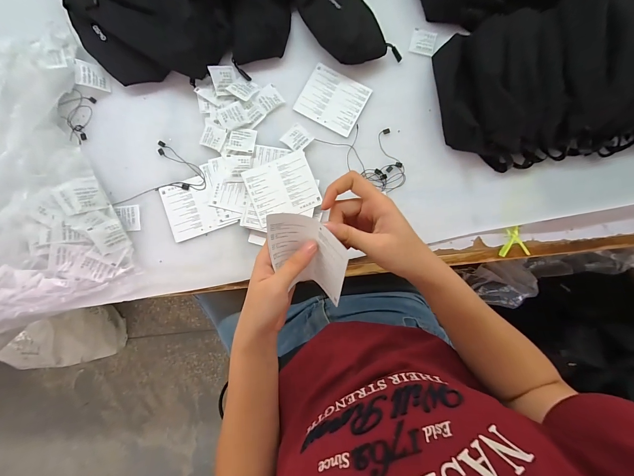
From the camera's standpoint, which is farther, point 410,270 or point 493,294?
point 493,294

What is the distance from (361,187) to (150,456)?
5.030 ft

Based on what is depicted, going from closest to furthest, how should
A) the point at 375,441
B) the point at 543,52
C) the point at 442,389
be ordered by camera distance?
the point at 375,441 → the point at 442,389 → the point at 543,52

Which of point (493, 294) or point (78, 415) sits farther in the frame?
point (78, 415)

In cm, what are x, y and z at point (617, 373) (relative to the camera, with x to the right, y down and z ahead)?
(73.3, 33.1, 65.5)

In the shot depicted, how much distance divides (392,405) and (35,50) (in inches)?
26.63

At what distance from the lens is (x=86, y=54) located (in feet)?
1.430

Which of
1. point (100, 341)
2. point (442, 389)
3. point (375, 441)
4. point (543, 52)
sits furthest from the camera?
point (100, 341)

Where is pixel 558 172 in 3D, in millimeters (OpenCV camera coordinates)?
(376, -102, 417)

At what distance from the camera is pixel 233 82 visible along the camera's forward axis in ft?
1.391

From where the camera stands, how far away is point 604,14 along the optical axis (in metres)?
0.332

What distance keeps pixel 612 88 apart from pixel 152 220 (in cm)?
64.5

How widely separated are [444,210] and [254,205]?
0.296 m

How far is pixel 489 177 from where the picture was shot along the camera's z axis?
0.419 meters

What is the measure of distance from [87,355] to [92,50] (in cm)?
109.6

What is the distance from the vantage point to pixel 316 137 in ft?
1.398

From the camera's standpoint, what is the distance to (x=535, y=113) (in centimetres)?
35.8

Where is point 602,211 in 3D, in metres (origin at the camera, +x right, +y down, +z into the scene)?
(0.450, -0.042, 0.423)

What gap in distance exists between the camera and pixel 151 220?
0.420 m

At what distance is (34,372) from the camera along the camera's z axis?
1161 millimetres

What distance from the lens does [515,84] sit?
0.364 m

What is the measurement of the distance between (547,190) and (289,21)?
49.6 cm

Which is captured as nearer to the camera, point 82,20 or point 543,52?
point 543,52
